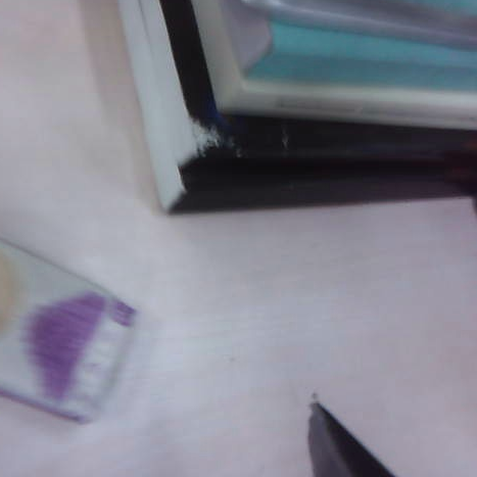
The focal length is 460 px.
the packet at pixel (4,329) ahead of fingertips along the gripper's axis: 7.7 centimeters
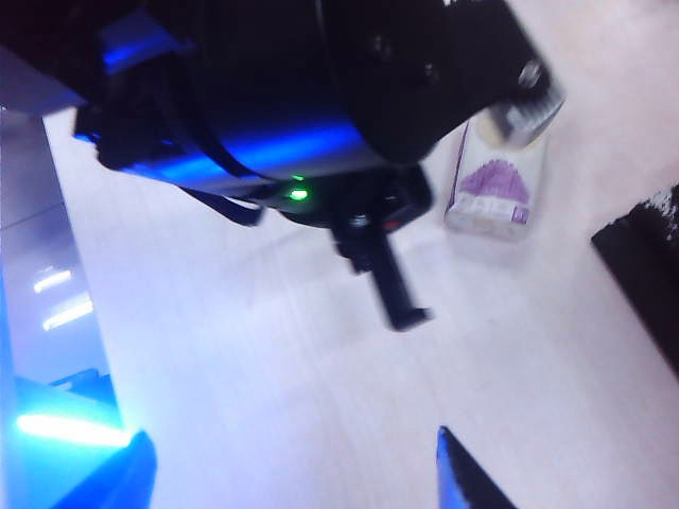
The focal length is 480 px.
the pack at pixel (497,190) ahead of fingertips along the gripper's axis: 22.4 centimeters
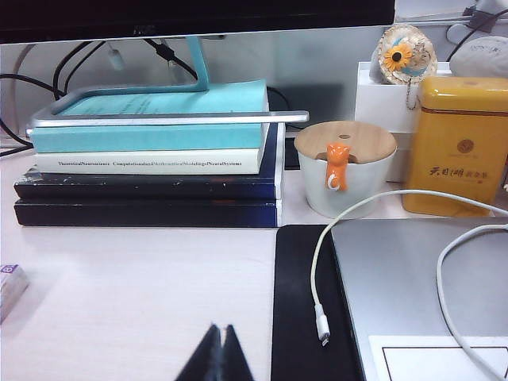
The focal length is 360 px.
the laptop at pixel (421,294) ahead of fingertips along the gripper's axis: 12.7 centimeters
